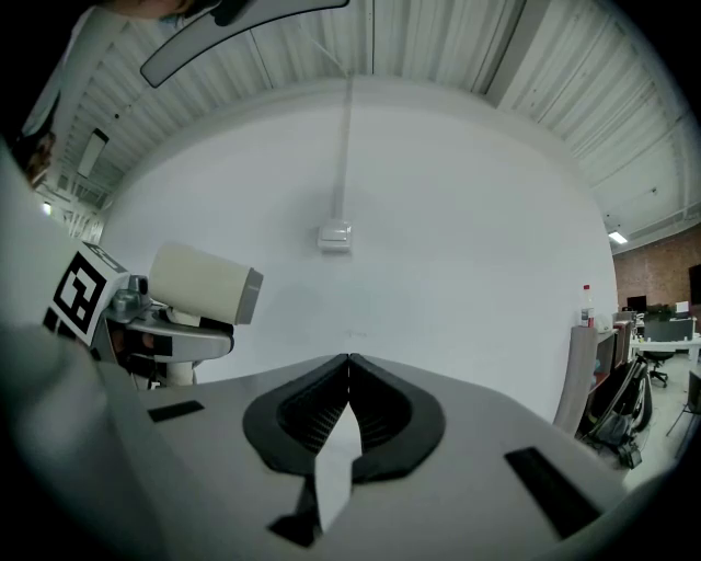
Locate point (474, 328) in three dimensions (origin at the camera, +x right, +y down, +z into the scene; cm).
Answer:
(35.8, 14.9, 40.7)

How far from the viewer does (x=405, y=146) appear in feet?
1.673

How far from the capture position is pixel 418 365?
403 mm

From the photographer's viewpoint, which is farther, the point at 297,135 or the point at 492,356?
the point at 297,135

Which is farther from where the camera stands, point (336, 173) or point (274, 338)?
point (336, 173)

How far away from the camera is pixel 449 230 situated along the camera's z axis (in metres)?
0.453

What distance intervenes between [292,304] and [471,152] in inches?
34.82

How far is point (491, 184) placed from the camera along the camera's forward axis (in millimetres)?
472

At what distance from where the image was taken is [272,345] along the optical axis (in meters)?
0.432

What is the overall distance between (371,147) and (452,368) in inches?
30.58

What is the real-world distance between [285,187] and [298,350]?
1.708 ft

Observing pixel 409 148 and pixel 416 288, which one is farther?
pixel 409 148

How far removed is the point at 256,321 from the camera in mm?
445

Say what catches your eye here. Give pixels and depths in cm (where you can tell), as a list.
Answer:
- white wall (438, 242): 45.0 cm
- hair dryer (203, 284)

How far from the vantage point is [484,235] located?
445mm

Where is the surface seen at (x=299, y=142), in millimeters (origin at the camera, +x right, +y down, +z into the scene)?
(-208, -534, 537)

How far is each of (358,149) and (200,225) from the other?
0.677 meters

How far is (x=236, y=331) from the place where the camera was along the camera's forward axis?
0.442 meters
